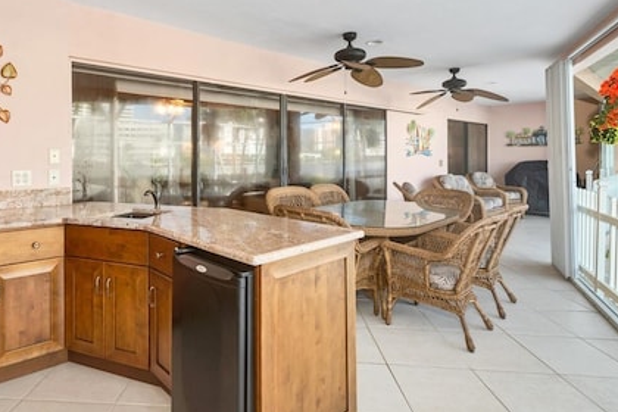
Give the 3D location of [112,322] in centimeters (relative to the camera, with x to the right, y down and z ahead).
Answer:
(-114, 67, 206)

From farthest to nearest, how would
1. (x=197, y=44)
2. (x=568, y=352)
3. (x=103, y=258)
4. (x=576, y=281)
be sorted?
(x=576, y=281), (x=197, y=44), (x=568, y=352), (x=103, y=258)

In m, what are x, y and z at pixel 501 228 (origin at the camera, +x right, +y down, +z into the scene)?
(1.38, 0.15, 3.16)

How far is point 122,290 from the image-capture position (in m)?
2.02

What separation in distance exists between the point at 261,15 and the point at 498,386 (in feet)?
9.89

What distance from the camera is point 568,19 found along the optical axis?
3.62 metres

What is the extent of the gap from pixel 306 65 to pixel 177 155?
2093 millimetres

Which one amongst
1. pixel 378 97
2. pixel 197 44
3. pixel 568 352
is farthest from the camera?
pixel 378 97

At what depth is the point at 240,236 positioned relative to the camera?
1.68 metres

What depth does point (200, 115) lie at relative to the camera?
3.56m

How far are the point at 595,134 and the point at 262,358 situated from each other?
387 centimetres

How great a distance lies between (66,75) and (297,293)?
2426 millimetres

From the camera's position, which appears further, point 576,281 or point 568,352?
point 576,281

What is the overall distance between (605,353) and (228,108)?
137 inches

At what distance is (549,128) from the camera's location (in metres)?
4.60

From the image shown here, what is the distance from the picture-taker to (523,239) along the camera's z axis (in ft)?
21.9

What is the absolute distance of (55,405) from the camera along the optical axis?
1.82 m

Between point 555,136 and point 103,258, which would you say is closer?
point 103,258

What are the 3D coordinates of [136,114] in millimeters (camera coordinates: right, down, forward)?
(-1542, -815, 3088)

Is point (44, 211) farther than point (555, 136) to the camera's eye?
No

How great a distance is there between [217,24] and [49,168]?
187cm

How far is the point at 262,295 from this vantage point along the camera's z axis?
1357mm

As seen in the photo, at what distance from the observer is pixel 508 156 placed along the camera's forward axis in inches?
385
